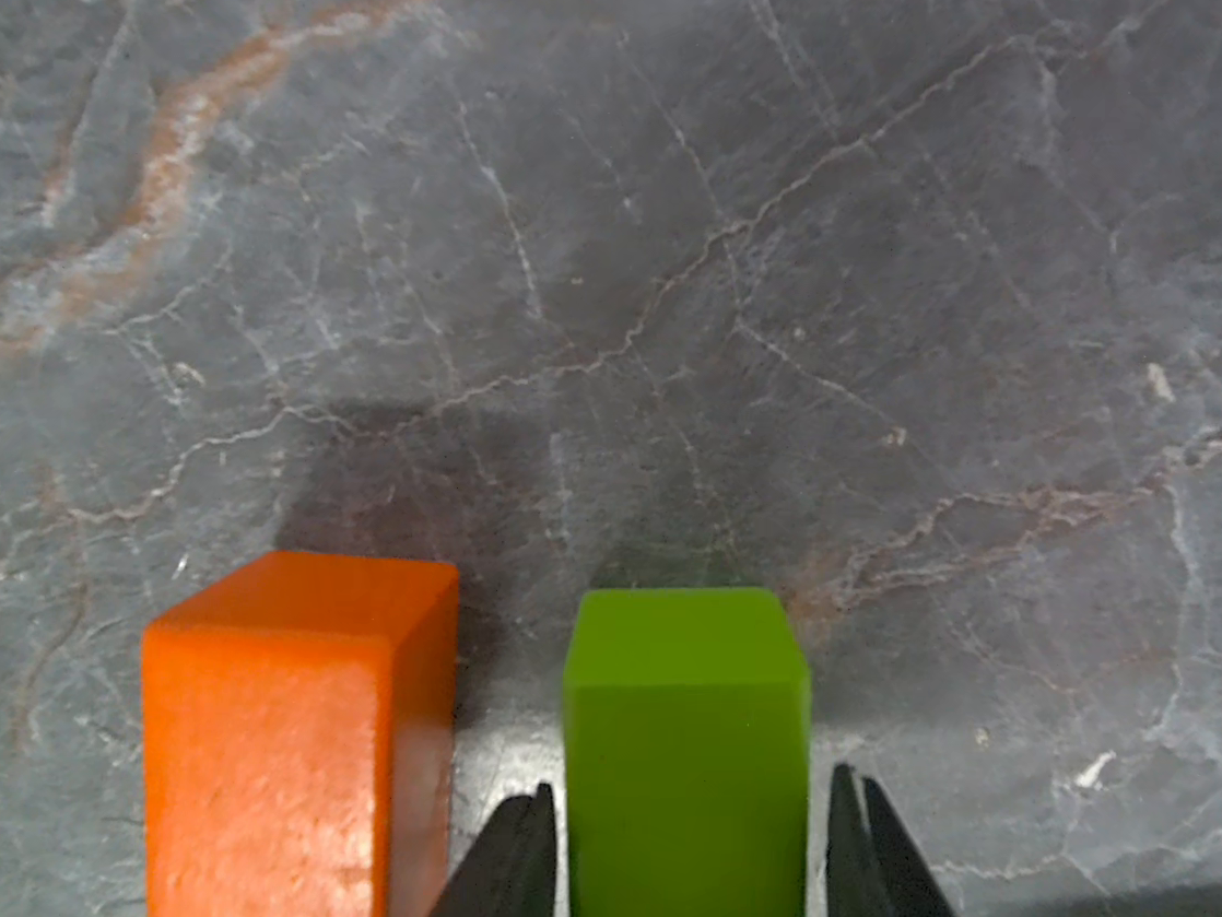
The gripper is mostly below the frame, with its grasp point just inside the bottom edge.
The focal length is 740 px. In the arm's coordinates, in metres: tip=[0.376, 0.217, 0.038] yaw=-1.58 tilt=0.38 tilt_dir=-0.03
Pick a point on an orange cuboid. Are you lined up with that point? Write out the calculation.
Orange cuboid: pixel (272, 800)
Spot straight below the gripper: (709, 864)
Gap right in the image ≈ -0.052 m
Gap up in the image ≈ 0.011 m
Image right, in the arm's axes = (cos(yaw), sin(yaw)) = (cos(-1.58), sin(-1.58)) = (-0.009, -1.000)
Image up, in the arm's axes = (-sin(yaw), cos(yaw)) = (1.000, -0.009)
Move = gap right * image right + gap up * image up = -0.052 * (-0.009, -1.000) + 0.011 * (1.000, -0.009) = (0.011, 0.052) m
New position = tip + move = (0.376, 0.217) + (0.011, 0.052) = (0.387, 0.269) m
Length of the move = sqrt(0.011^2 + 0.052^2) = 0.053 m
Lined up (within 0.02 m)? 0.053 >= 0.02, so no
